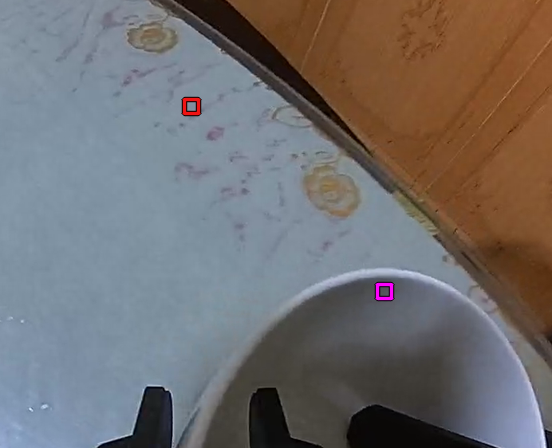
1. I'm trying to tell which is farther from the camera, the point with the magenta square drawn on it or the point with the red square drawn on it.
The point with the red square drawn on it
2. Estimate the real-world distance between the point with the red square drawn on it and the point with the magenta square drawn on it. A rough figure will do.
Approx. 140 millimeters
